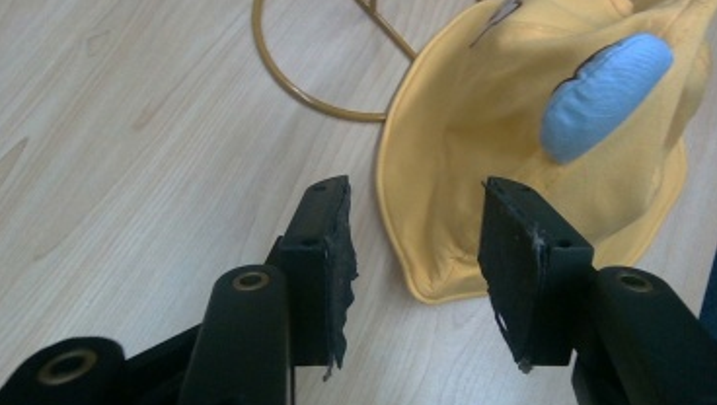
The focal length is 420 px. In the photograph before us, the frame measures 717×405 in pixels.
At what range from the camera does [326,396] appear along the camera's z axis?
0.227m

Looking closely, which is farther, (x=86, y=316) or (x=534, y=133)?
(x=86, y=316)

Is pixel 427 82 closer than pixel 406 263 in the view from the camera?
No

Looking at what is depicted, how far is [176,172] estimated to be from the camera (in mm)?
259

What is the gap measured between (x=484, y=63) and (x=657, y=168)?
0.261ft

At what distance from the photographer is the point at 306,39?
28.4 cm

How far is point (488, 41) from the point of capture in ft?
0.588

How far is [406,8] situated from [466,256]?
0.612 ft

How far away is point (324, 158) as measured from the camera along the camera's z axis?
26.2 cm

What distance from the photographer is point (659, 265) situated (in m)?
0.246

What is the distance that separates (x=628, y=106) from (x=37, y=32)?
343 millimetres

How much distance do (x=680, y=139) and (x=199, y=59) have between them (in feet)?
1.037

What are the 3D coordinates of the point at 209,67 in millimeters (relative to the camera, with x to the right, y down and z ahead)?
(-97, -88, 278)

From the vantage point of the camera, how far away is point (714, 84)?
27.9 centimetres

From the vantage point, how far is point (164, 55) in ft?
0.921

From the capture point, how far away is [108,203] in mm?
254

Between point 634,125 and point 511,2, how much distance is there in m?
0.090

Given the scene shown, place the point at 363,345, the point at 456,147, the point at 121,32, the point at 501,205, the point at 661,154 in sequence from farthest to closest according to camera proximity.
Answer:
the point at 121,32
the point at 363,345
the point at 456,147
the point at 661,154
the point at 501,205

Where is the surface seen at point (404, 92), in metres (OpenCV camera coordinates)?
(0.029, -0.069, 0.262)

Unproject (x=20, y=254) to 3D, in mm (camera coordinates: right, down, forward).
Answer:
(-191, 29, 247)

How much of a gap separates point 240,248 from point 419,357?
118mm

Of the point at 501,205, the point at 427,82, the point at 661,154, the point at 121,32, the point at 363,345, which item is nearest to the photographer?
the point at 501,205

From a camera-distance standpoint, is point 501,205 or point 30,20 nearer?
point 501,205
